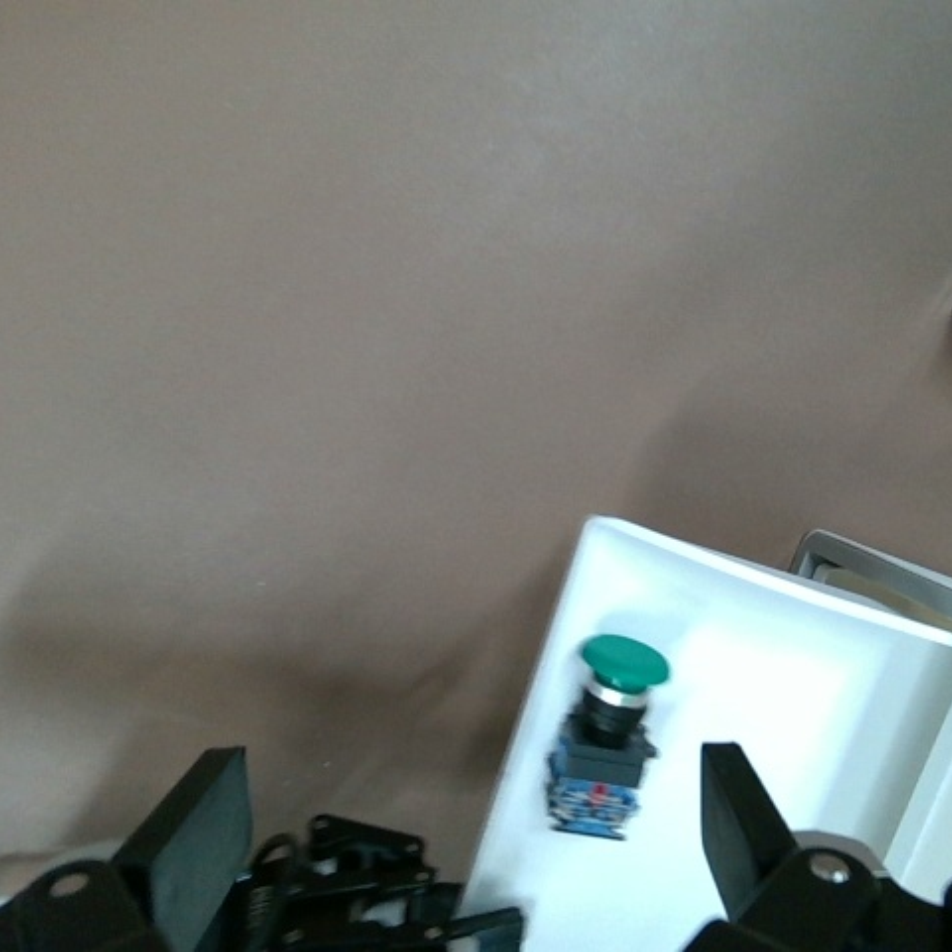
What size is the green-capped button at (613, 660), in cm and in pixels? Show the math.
Real span ≈ 3.6 cm
Edge pixels: (581, 648), (665, 680)
Span in pixels = sqrt((665 - 581)^2 + (680 - 648)^2) = 90 px
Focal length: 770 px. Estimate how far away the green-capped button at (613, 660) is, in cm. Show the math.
Distance from the camera = focal length * real span / span in pixels = 770 * 3.6 / 90 = 30.8 cm
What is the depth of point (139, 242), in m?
0.383
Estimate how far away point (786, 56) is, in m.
0.380
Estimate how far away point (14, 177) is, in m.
0.375
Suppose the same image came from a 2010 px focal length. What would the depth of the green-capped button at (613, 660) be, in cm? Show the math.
Distance from the camera = focal length * real span / span in pixels = 2010 * 3.6 / 90 = 80.4 cm
